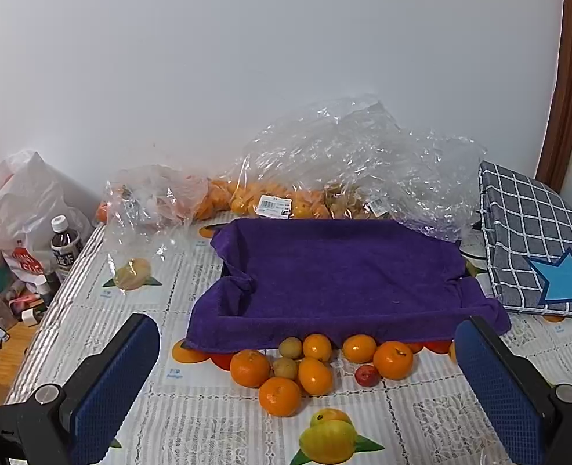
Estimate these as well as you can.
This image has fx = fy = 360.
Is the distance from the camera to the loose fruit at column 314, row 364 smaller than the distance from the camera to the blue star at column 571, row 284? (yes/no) Yes.
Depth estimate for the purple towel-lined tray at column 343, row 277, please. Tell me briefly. 48.6 cm or so.
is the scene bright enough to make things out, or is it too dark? it's bright enough to make things out clearly.
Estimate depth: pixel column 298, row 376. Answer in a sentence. Pixel column 298, row 376 sits about 34.0 cm away.
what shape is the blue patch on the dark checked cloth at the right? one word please star
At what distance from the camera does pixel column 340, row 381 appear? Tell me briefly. Looks like 35.1 cm.
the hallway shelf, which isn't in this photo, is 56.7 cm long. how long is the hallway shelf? the hallway shelf is 56.7 cm long.
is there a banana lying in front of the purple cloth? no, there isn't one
